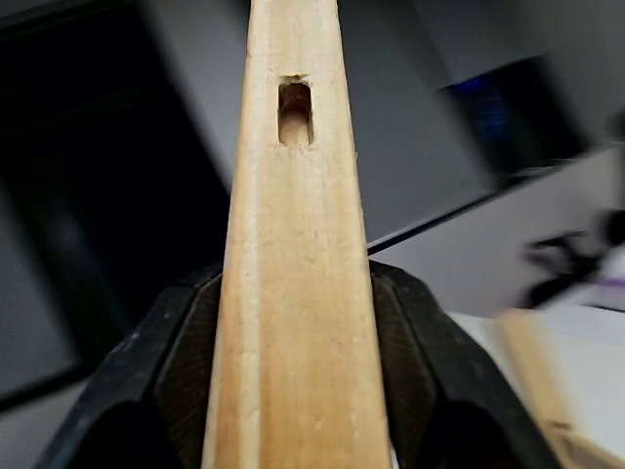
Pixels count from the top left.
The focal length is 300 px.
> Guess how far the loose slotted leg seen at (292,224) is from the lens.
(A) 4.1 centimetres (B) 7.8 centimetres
B
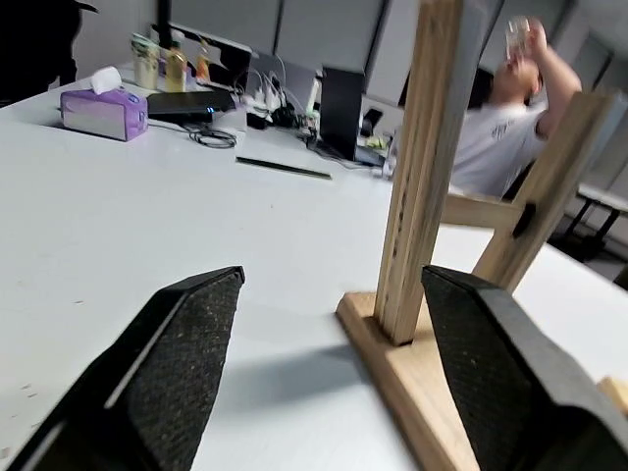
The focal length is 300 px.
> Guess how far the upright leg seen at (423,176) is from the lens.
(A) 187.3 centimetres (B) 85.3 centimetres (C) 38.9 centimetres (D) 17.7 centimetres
D
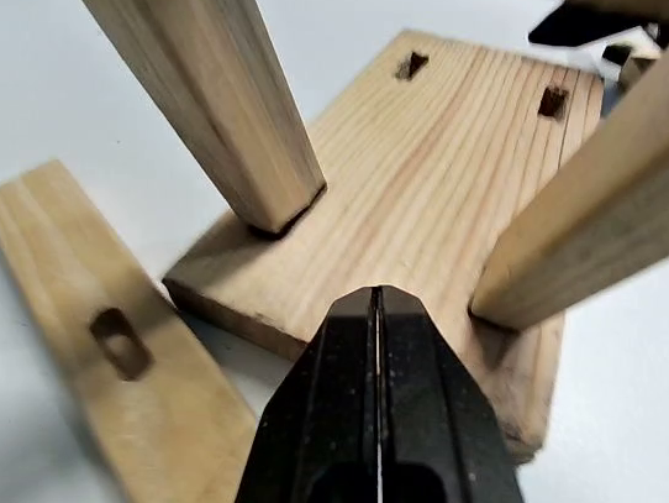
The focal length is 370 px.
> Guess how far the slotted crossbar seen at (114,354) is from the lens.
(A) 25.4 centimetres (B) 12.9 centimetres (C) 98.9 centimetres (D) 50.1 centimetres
B
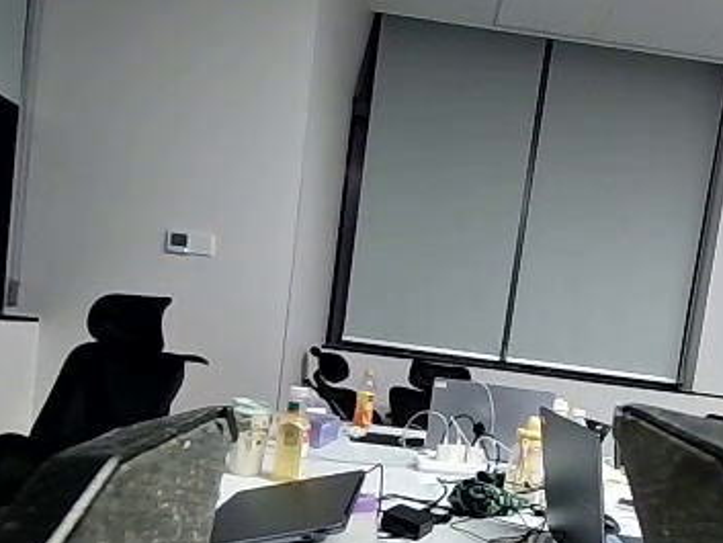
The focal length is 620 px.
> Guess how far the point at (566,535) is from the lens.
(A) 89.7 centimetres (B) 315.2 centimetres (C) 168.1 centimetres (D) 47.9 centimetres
A
